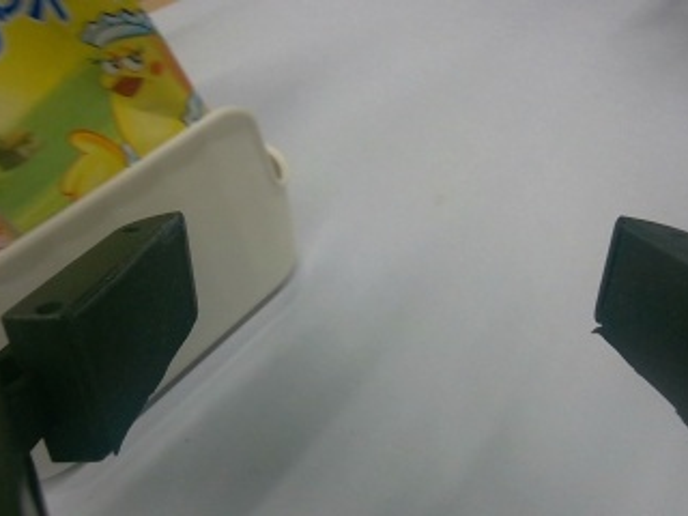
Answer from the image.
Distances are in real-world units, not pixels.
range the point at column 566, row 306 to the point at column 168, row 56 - 16.2 centimeters
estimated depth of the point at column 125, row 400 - 7.4 centimeters
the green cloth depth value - not found
